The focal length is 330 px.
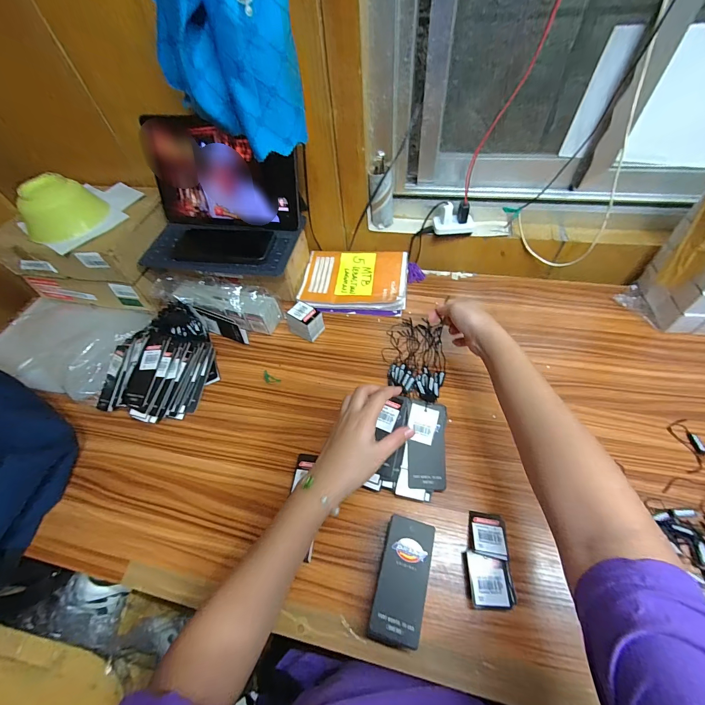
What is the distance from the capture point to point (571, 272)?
0.628m

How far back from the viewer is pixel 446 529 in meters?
0.402

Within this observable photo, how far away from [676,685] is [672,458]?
0.359m

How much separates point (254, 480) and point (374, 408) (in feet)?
0.701

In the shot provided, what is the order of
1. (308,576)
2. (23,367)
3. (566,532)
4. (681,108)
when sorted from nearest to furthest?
(566,532) → (308,576) → (681,108) → (23,367)

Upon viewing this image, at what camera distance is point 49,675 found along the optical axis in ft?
1.150

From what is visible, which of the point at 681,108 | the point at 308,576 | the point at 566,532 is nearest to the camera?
the point at 566,532

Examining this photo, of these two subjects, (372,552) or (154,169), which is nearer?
(372,552)

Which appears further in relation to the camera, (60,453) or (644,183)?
(644,183)

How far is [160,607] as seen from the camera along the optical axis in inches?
17.51

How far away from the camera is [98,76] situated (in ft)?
1.701

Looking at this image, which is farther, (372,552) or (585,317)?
(585,317)

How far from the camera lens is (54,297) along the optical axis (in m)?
0.689

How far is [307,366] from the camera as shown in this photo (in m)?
0.565

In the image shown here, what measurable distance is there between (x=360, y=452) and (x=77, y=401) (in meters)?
0.503

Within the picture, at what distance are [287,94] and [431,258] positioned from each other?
0.374 m

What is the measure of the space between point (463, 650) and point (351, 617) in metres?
0.120

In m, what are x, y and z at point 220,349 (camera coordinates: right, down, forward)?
(-0.237, -0.005, 0.589)

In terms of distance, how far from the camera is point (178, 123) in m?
0.537

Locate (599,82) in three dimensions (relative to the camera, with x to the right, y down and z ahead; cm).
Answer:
(36.0, -39.2, 47.5)

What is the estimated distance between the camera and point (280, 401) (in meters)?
0.532

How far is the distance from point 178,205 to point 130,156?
0.415 ft

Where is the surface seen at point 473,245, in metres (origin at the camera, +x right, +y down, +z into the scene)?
(0.233, -0.206, 0.628)
